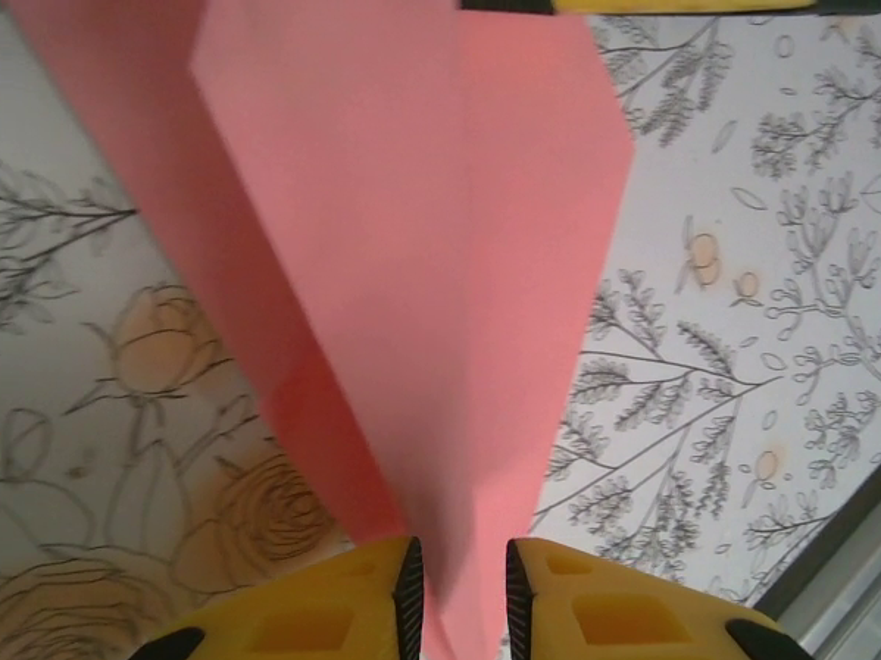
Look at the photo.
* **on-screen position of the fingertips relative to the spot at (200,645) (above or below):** above
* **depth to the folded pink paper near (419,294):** 0.11 m
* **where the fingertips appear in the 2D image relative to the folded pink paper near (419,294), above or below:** below
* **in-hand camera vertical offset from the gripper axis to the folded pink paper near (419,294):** up: 0.03 m
